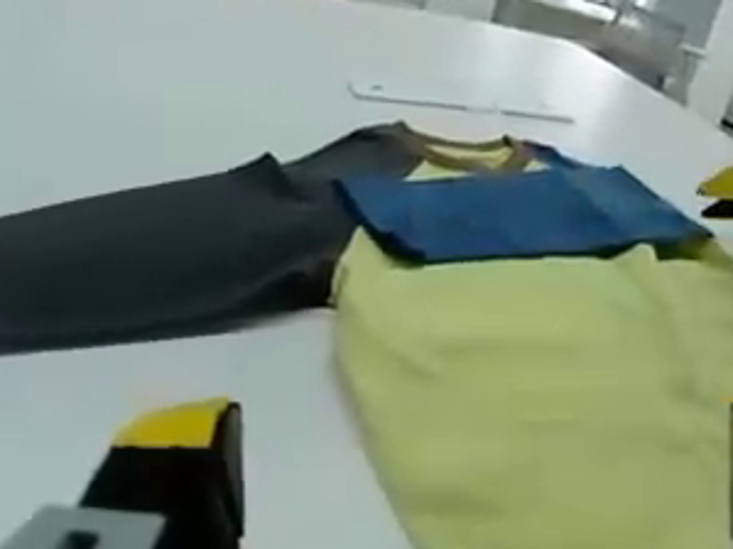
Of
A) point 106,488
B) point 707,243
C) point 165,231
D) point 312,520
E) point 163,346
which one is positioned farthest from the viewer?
point 707,243

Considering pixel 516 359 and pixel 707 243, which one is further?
pixel 707 243

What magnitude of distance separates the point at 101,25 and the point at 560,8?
2.767m

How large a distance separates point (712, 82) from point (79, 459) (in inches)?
192.55

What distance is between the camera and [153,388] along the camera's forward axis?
0.695 ft

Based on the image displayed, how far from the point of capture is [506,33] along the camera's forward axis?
105.3cm

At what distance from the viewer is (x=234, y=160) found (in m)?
0.376

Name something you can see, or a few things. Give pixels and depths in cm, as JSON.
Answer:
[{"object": "blue sleeve", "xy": [513, 214], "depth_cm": 36.8}, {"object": "dark grey sleeve", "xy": [72, 275], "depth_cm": 24.3}]

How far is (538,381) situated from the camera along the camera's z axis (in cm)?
24.6

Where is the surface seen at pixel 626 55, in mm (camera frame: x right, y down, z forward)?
(1454, -1241, 2482)

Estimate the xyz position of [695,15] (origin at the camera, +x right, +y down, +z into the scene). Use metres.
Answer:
(2.739, -2.178, 3.344)

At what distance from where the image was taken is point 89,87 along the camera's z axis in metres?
0.435

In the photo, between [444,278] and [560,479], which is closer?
[560,479]

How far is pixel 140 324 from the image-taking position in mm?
234

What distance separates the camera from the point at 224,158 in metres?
0.375

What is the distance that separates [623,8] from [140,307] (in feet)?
10.449

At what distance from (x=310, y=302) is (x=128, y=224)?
120mm

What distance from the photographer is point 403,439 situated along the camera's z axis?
212mm
